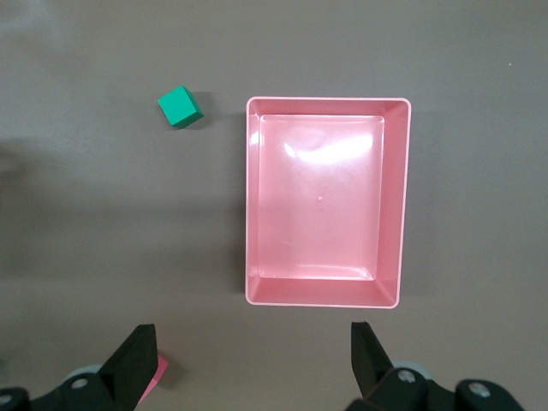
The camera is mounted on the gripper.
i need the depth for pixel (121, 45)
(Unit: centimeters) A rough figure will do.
I'd say 58 cm.
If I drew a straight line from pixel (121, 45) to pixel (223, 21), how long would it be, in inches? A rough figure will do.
It's about 7 in.
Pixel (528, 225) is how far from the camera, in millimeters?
Somewhere near 588 mm.
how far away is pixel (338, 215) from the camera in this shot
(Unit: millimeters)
601 mm from the camera.
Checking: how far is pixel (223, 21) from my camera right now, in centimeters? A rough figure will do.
Maybe 57 cm.
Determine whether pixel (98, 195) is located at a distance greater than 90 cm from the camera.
no
